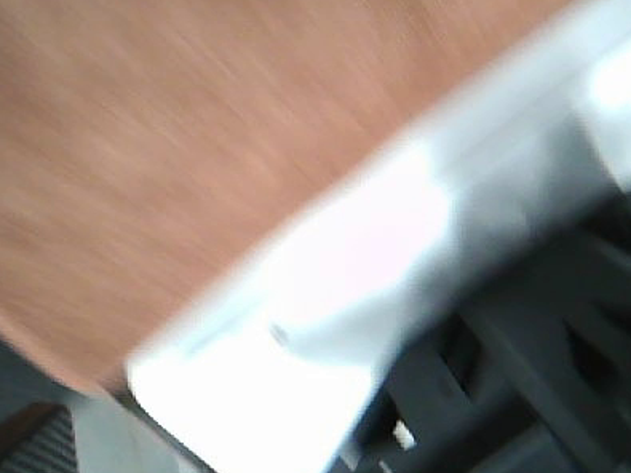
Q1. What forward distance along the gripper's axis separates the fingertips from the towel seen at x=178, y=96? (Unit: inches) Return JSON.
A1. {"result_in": 3.4}

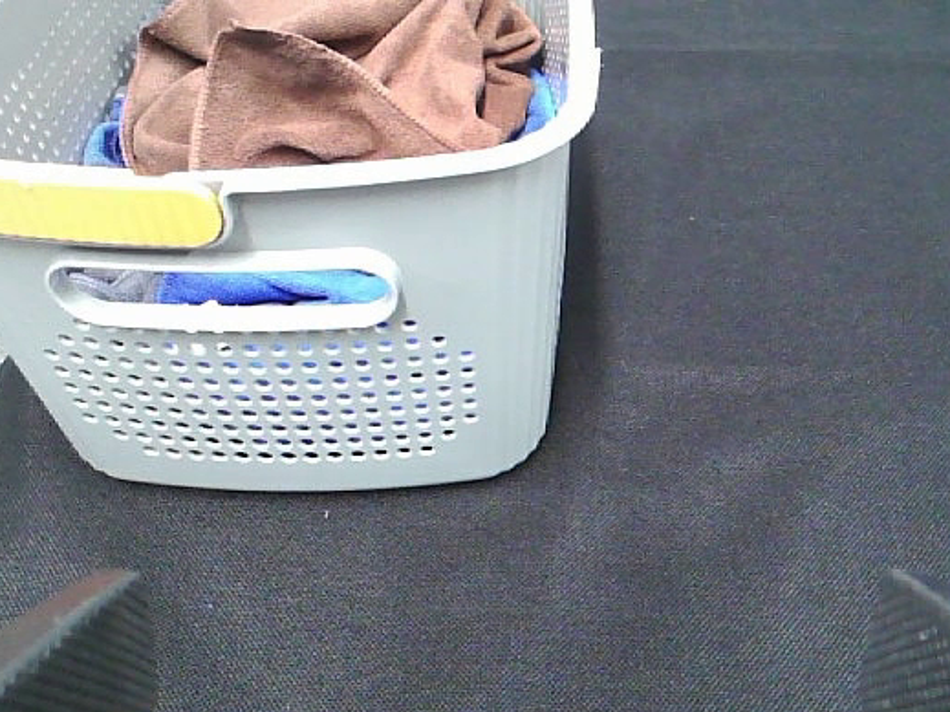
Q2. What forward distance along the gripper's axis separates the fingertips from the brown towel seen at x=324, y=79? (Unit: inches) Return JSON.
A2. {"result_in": 14.8}

